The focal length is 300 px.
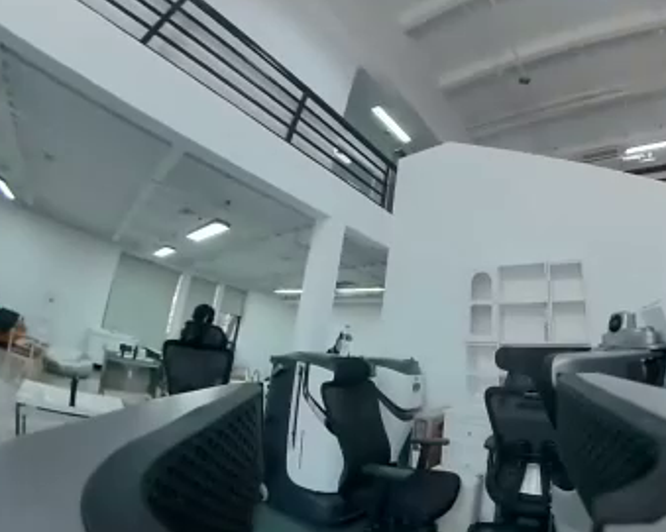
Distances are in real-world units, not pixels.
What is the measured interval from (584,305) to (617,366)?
2.386m

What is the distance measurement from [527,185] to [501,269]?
3.152ft

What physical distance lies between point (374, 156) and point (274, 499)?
404.5cm

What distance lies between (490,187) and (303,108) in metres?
2.226

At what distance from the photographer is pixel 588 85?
3.839 m

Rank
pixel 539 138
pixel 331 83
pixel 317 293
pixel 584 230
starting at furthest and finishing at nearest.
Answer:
pixel 539 138, pixel 331 83, pixel 317 293, pixel 584 230

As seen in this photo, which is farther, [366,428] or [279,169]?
[279,169]

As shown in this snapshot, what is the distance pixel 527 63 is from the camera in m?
4.063

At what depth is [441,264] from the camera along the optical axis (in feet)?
9.606

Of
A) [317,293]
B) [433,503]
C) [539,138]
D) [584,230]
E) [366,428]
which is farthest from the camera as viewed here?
[539,138]

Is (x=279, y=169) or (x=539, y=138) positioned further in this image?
(x=539, y=138)

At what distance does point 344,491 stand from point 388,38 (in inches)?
229.16

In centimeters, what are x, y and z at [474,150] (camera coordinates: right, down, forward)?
(164.1, -139.2, 309.1)

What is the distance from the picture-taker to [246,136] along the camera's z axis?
2443 millimetres

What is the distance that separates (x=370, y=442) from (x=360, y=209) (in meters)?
2.415

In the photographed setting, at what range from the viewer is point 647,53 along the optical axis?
8.554 feet

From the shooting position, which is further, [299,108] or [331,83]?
[331,83]

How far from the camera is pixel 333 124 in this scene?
11.507 feet

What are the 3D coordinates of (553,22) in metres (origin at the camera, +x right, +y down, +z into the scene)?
(3.499, -4.207, 3.147)

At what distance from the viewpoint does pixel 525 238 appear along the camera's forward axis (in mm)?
2329

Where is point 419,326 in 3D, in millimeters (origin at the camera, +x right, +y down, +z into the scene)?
(840, 624, 2874)

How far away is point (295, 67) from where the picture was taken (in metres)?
3.144

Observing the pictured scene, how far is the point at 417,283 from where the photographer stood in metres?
3.069
